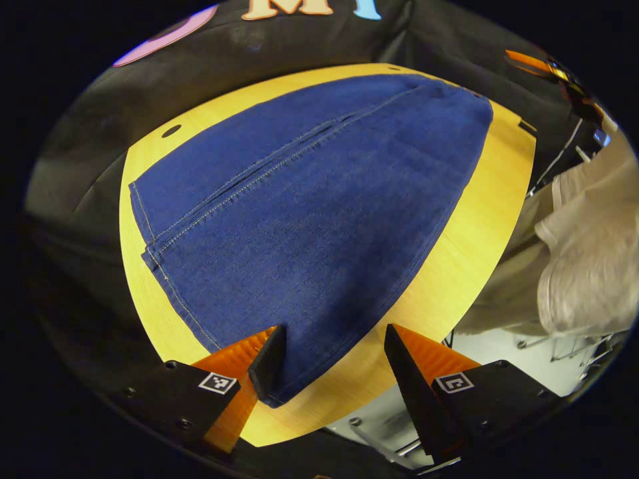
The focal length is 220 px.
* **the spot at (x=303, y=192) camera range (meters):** 0.193
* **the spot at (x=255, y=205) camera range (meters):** 0.188
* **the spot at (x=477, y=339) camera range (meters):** 0.672
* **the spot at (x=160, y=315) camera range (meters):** 0.145
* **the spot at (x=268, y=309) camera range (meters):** 0.146
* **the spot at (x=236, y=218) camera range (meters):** 0.182
